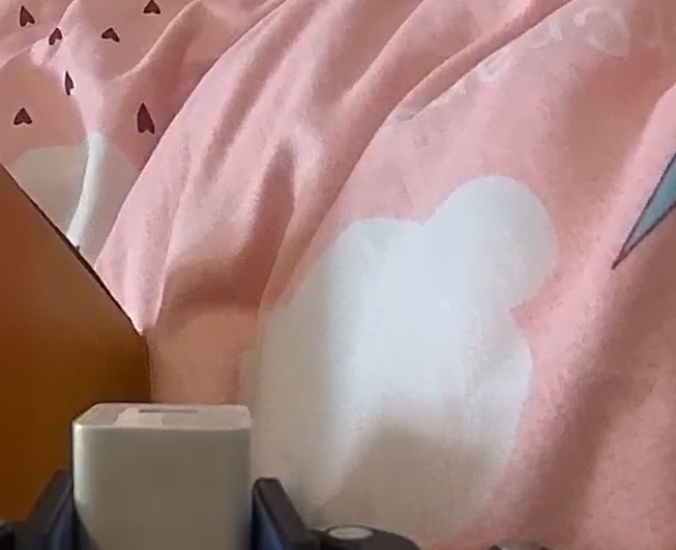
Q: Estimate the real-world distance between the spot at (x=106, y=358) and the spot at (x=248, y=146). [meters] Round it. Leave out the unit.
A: 0.10
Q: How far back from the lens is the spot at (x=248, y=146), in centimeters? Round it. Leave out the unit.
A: 30
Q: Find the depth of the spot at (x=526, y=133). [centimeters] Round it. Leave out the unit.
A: 19
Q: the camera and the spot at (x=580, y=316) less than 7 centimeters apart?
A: No
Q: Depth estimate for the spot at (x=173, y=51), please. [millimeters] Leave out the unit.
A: 385
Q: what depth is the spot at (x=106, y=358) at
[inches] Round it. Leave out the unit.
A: 10
